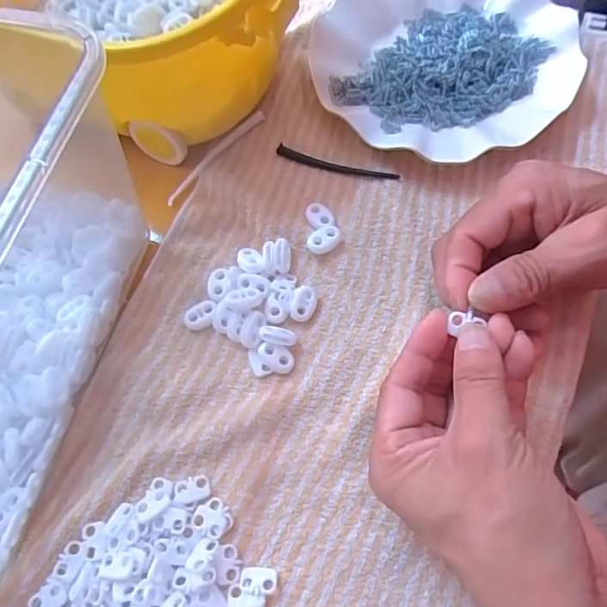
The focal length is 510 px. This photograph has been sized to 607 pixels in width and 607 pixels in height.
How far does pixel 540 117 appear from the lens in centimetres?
33.3

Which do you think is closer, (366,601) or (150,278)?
(366,601)

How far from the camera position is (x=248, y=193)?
1.112ft

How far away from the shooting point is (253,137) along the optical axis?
0.368 meters

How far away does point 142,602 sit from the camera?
250 mm

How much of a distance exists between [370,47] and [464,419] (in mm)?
298

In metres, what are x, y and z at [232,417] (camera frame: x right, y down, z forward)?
(-0.040, 0.064, 0.287)

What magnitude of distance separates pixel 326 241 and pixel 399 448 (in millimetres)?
140

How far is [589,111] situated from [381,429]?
0.277m

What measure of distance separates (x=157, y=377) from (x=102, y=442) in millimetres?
47

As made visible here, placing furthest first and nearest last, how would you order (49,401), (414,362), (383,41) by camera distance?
(383,41)
(49,401)
(414,362)

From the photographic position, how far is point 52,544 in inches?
10.47

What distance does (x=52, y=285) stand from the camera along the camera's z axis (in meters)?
0.306

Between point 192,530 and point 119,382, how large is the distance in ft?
0.302

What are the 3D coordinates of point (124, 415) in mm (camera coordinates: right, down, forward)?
(-103, 65, 296)

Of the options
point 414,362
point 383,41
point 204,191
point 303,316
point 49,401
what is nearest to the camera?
point 414,362

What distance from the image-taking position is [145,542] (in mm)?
263

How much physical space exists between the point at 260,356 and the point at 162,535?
0.106 metres

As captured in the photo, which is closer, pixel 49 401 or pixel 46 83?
pixel 49 401

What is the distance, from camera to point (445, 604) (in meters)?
0.248

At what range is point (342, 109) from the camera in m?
0.345

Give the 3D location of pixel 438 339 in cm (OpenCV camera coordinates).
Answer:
(6.5, 1.7, 24.8)

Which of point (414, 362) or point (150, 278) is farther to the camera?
point (150, 278)
